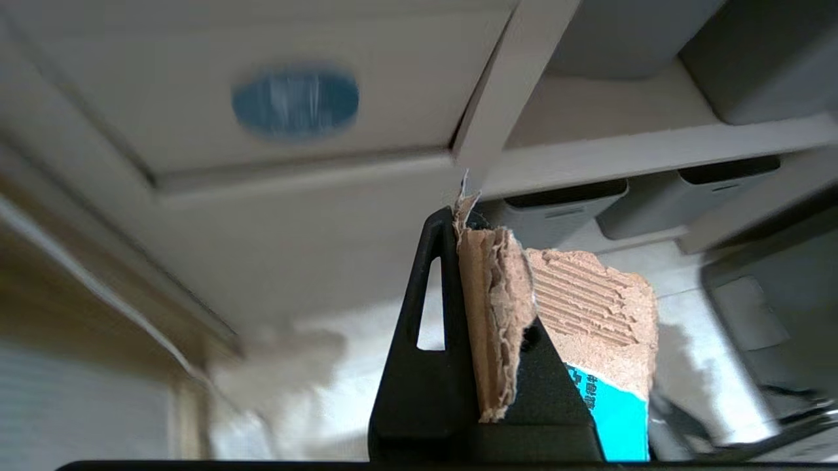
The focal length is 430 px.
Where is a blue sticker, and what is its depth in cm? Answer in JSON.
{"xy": [295, 103], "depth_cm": 33.5}
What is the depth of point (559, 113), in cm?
67.7
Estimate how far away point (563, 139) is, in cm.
65.9
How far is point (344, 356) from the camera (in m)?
0.908
